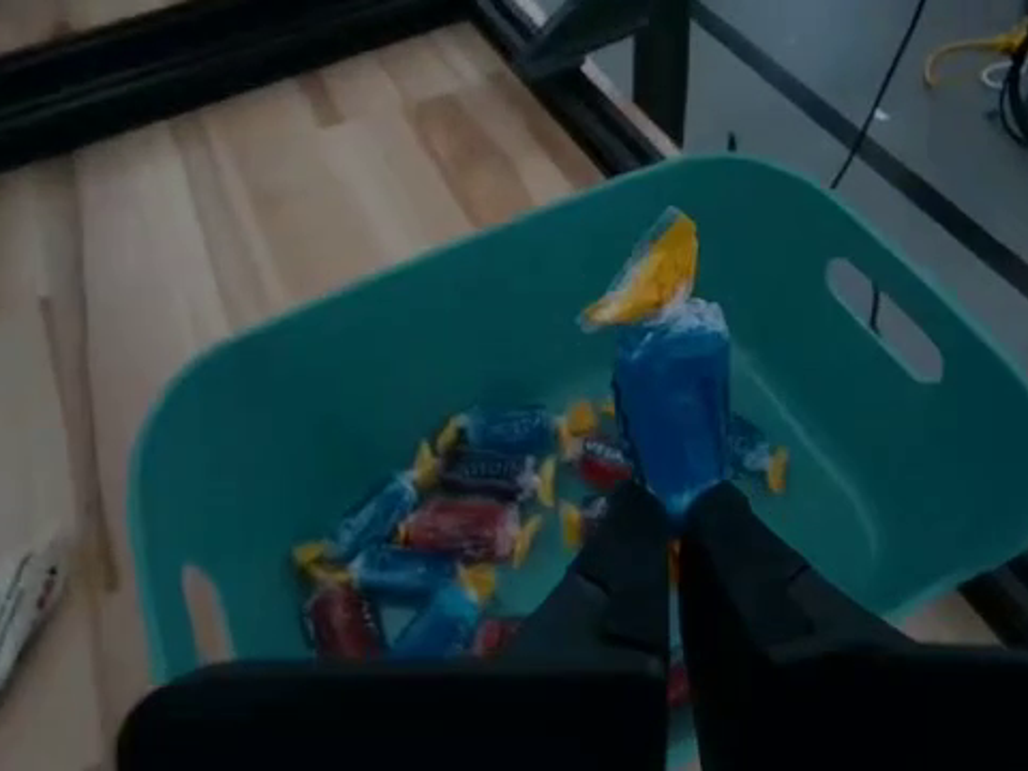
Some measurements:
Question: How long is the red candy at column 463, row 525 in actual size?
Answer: My estimate is 3.8 centimeters.

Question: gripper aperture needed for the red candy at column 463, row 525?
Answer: I'd say 1.8 centimeters.

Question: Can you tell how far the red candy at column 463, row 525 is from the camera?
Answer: I'd estimate 22.5 centimeters.

